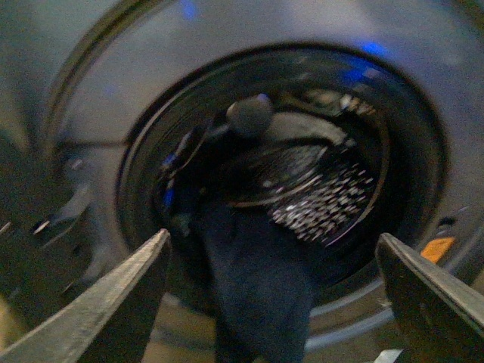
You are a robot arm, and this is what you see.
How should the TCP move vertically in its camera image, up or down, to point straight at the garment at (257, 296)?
down
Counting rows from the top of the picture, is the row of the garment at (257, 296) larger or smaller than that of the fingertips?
larger
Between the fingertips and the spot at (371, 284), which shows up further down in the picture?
the spot at (371, 284)
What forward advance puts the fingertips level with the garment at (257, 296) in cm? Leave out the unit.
22.1
